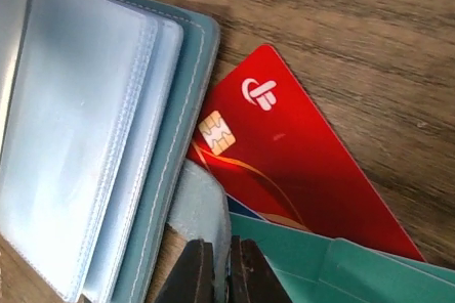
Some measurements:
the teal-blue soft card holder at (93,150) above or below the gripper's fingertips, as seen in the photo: above
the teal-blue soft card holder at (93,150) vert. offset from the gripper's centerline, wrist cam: 1.2cm up
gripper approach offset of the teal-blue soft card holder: 3.3cm
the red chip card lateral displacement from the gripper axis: 1.9cm right
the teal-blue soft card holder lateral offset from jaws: 3.8cm left
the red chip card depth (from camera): 10.2cm
